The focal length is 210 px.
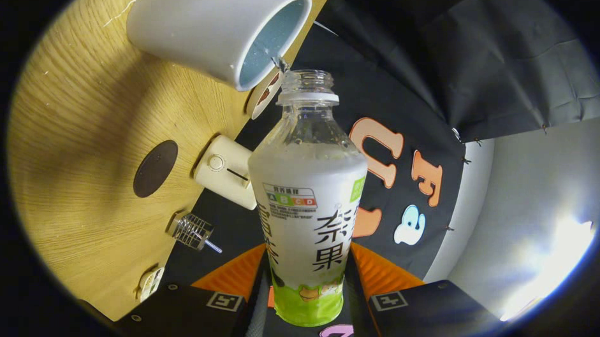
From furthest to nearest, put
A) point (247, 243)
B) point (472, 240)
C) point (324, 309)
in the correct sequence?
point (472, 240), point (247, 243), point (324, 309)

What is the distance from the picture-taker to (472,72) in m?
0.677

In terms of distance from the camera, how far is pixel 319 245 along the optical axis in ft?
0.307

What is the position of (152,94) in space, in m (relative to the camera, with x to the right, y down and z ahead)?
(-0.144, -0.078, 0.153)

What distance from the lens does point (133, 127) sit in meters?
0.152

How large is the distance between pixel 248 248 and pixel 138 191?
51.0 centimetres

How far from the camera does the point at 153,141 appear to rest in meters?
0.203

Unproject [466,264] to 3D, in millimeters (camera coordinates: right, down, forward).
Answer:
(1938, 1371, 1614)

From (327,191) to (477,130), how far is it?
168.2 centimetres

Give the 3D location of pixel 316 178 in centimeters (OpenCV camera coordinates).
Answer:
(0.6, 0.4, 7.8)

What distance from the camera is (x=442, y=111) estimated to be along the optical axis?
109.4 centimetres

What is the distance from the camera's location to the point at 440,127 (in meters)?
1.151

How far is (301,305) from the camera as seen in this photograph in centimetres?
11.1

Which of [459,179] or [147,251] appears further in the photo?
[459,179]

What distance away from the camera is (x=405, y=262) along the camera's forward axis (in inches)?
35.14

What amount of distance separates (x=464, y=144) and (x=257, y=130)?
63.42 inches

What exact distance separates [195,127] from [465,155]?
1.814 metres

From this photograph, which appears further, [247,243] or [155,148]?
[247,243]

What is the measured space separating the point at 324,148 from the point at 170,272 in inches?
31.38

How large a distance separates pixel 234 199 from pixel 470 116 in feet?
4.821

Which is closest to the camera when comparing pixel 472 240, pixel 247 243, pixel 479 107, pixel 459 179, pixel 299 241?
pixel 299 241

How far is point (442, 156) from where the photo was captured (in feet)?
3.664

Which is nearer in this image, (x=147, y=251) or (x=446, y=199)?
(x=147, y=251)
